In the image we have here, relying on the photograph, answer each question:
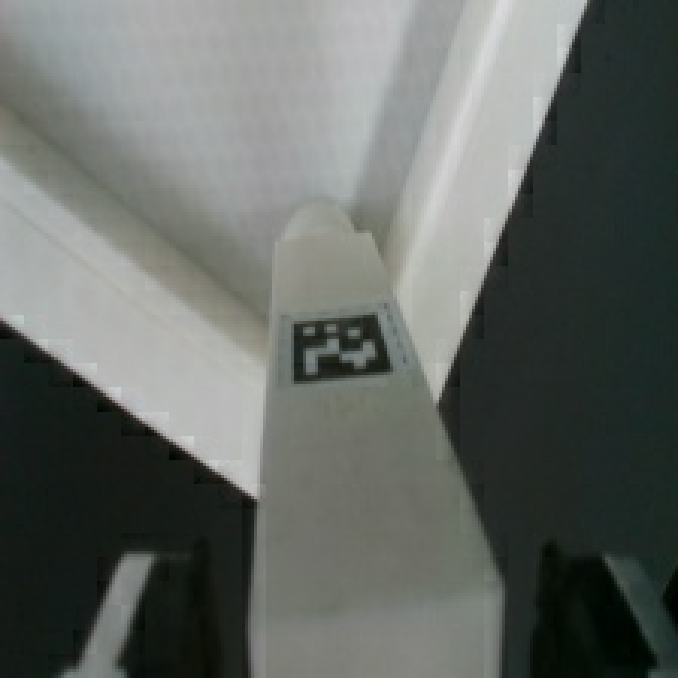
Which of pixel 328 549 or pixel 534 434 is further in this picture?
pixel 534 434

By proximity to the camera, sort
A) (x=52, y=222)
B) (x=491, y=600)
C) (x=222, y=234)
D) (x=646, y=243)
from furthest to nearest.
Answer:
(x=646, y=243)
(x=222, y=234)
(x=52, y=222)
(x=491, y=600)

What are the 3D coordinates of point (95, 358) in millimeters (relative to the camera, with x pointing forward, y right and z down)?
(152, -78, 4)

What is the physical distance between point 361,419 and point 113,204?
0.118 metres

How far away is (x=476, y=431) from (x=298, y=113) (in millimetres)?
109

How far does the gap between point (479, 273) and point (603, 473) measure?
0.354 feet

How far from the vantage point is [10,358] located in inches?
6.98

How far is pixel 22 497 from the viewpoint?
18.9 cm

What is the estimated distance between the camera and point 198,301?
161mm

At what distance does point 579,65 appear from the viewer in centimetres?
18.3

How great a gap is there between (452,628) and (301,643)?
0.067 ft

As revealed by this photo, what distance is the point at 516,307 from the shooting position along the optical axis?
0.201 metres

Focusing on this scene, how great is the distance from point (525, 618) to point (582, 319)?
0.290 ft

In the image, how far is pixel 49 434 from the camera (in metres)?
0.185

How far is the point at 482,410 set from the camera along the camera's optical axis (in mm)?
209

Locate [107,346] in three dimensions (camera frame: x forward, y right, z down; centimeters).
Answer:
(15.2, -7.5, 0.2)

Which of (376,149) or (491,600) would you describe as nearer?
(491,600)

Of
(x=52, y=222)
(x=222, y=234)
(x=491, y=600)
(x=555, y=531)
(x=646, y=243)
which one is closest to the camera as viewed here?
(x=491, y=600)

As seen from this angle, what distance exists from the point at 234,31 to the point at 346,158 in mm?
46

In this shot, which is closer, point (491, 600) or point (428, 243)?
point (491, 600)

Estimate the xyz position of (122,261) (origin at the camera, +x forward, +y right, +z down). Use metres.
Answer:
(0.150, -0.069, -0.013)

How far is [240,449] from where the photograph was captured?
0.165 m

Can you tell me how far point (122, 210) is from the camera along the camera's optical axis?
166 millimetres
